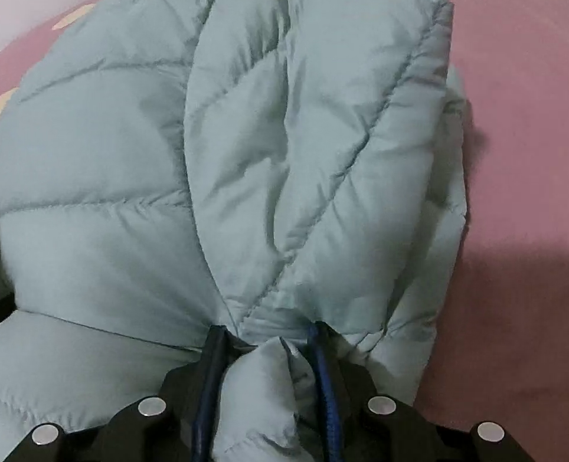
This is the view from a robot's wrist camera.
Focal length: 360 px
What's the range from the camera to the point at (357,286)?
I'd say 10.5 cm.
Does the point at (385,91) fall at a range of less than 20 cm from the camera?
yes
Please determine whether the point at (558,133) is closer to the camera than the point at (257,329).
no
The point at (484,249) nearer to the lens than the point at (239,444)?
no
